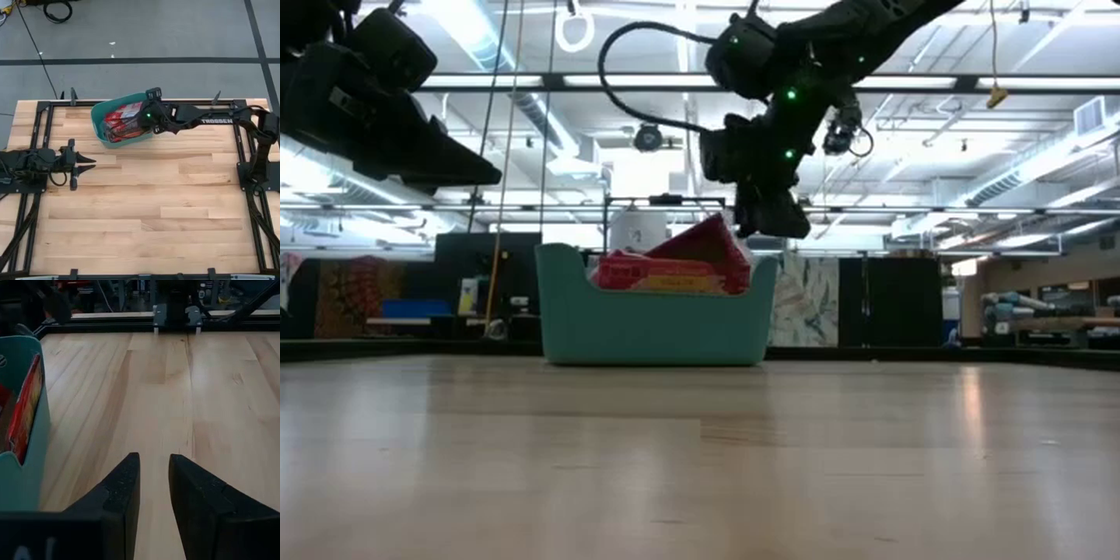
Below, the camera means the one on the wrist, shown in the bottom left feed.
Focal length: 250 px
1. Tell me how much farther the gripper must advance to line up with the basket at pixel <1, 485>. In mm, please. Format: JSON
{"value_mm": 58}
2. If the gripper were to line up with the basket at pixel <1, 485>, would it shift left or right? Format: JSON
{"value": "left"}
